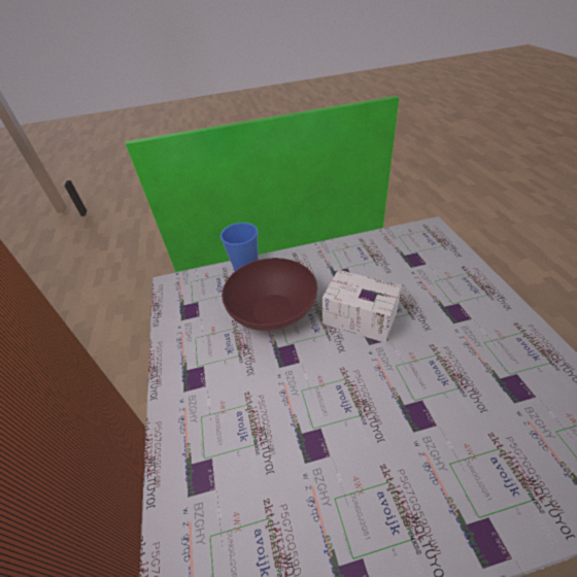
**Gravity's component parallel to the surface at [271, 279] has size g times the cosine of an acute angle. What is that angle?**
49 deg.

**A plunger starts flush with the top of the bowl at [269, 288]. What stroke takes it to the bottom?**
2.4 inches.

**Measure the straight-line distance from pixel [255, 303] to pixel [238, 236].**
6.7 inches.

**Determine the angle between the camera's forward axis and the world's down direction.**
46 deg.

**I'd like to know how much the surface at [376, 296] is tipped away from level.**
0 deg.

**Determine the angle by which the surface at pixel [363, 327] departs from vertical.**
0 deg.

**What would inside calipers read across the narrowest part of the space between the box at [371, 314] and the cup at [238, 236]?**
7.7 inches.

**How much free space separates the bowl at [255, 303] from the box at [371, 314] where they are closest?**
0.7 inches.

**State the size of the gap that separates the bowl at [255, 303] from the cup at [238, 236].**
0.7 inches.

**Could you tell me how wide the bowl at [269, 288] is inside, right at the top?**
7.4 inches.

